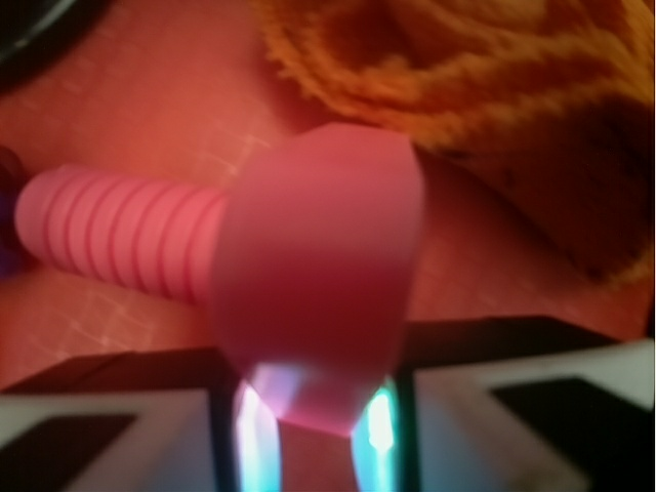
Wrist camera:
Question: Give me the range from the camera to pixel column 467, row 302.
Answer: 83mm

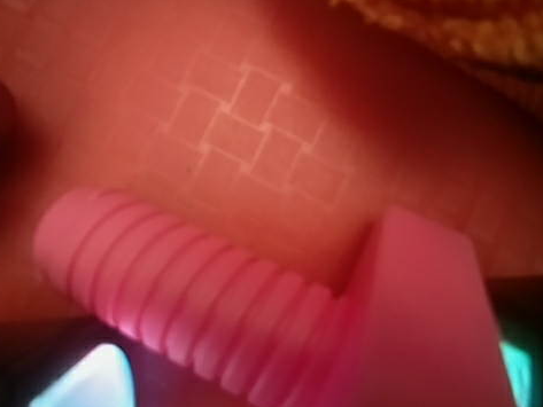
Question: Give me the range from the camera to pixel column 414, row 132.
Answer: 70mm

